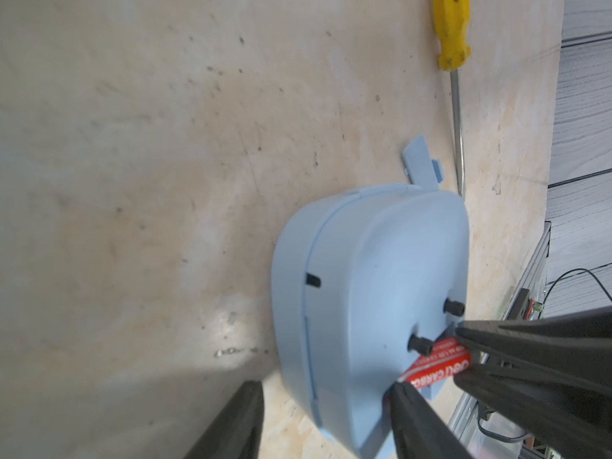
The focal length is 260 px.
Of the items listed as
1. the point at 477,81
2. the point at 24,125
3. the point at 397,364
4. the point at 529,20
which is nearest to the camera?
the point at 24,125

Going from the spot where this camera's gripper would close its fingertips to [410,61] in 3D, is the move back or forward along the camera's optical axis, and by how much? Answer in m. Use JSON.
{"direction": "forward", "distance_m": 0.035}

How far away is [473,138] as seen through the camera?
193 mm

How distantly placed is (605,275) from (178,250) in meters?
0.730

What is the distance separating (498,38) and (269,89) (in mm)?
225

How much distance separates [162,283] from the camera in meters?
0.068

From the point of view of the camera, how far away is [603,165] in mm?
418

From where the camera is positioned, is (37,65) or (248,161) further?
(248,161)

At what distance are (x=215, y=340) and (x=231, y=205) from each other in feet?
0.126

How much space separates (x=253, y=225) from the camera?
82 mm

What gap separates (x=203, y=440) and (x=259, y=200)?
62mm

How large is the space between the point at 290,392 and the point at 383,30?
14.2 cm

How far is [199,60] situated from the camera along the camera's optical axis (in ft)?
0.225

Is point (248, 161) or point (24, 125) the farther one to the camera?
point (248, 161)

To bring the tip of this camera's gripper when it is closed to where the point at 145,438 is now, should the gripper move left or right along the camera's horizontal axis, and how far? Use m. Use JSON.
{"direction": "left", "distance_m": 0.048}

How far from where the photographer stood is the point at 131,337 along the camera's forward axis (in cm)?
6.5

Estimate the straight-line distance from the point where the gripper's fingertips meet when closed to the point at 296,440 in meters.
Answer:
0.031

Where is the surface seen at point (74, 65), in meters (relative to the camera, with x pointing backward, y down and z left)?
(-0.055, -0.030, 0.046)

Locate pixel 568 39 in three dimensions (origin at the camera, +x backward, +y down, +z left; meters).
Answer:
(-0.394, -0.278, -0.408)

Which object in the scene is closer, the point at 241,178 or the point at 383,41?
the point at 241,178

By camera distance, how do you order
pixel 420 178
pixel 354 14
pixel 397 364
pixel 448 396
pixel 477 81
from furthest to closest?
1. pixel 448 396
2. pixel 477 81
3. pixel 420 178
4. pixel 354 14
5. pixel 397 364

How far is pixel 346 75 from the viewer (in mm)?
102

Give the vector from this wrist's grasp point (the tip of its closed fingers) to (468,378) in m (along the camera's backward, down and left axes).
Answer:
(-0.008, 0.003, -0.063)

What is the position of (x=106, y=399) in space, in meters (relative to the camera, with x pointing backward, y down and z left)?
(-0.062, 0.038, 0.048)

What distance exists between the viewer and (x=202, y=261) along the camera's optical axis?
7.4 centimetres

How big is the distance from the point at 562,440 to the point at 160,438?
0.127 m

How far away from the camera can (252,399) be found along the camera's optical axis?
80mm
